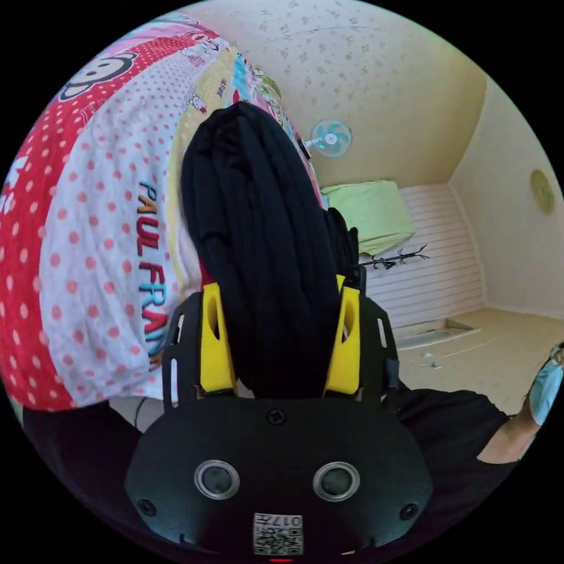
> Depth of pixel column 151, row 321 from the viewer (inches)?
Around 5 inches.
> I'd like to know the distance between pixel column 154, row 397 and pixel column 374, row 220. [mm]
About 2406 millimetres.
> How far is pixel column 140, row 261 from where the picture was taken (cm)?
Close to 11 centimetres.
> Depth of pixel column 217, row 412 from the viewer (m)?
Roughly 0.05 metres from the viewpoint.
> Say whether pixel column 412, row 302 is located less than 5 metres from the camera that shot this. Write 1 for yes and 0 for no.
1
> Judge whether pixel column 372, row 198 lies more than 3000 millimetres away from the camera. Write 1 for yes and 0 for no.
0
